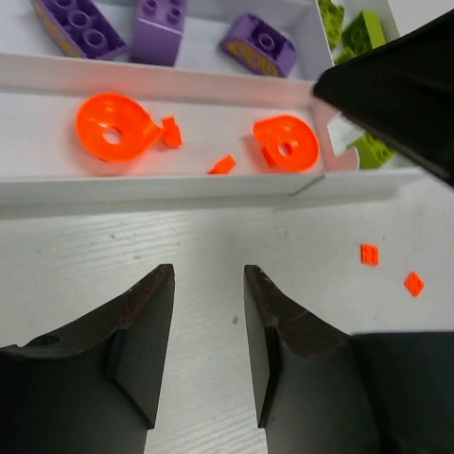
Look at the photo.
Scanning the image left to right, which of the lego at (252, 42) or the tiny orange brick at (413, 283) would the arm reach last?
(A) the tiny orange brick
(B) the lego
(A) the tiny orange brick

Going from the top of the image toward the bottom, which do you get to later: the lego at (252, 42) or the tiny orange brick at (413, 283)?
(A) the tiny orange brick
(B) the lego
(A) the tiny orange brick

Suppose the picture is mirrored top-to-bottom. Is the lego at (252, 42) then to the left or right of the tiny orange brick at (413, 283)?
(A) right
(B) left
(B) left

